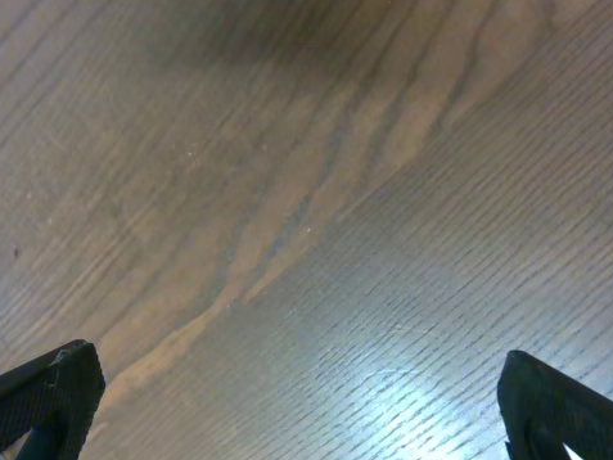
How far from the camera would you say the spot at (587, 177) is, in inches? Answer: 8.2 in
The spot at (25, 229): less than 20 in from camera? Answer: yep
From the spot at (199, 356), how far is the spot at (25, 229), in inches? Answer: 6.0 in
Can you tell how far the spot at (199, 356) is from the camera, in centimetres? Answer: 26.6 cm
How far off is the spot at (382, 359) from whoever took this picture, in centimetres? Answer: 24.1 cm
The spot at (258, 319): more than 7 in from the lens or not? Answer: yep
